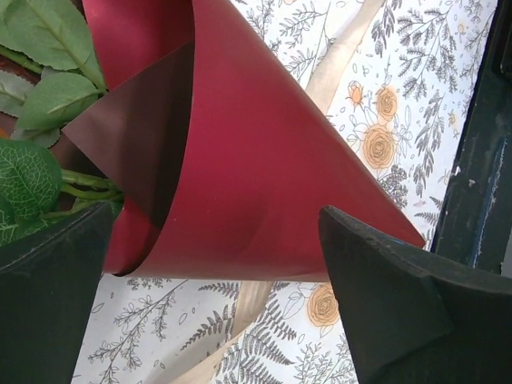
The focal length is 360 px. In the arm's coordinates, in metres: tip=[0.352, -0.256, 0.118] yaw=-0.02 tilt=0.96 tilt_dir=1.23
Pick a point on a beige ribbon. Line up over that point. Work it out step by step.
Beige ribbon: pixel (324, 83)
Where the gripper would land: (210, 211)
Offset right in the picture ≈ 0.140 m
Offset up in the picture ≈ 0.091 m
Picture right, in the arm's axes = (cos(yaw), sin(yaw)) = (cos(-0.02), sin(-0.02)) = (1.000, -0.020)
Picture up, in the arm's axes = (-sin(yaw), cos(yaw)) = (0.020, 1.000)
Move = offset right * picture right + offset up * picture up = 0.140 * (1.000, -0.020) + 0.091 * (0.020, 1.000) = (0.142, 0.088) m
New position = tip + move = (0.352, -0.256) + (0.142, 0.088) = (0.494, -0.168) m
Length of the move = sqrt(0.142^2 + 0.088^2) = 0.167 m
Lined up before the move (within 0.02 m)? 0.167 >= 0.02, so no
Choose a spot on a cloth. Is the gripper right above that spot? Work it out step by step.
Cloth: pixel (400, 103)
Where the gripper would land: (210, 211)
Offset right in the picture ≈ 0.234 m
Offset up in the picture ≈ 0.085 m
Picture right, in the arm's axes = (cos(yaw), sin(yaw)) = (cos(-0.02), sin(-0.02)) = (1.000, -0.020)
Picture up, in the arm's axes = (-sin(yaw), cos(yaw)) = (0.020, 1.000)
Move = offset right * picture right + offset up * picture up = 0.234 * (1.000, -0.020) + 0.085 * (0.020, 1.000) = (0.236, 0.080) m
New position = tip + move = (0.352, -0.256) + (0.236, 0.080) = (0.588, -0.176) m
Length of the move = sqrt(0.236^2 + 0.080^2) = 0.249 m
Lined up (within 0.02 m)? 0.249 >= 0.02, so no
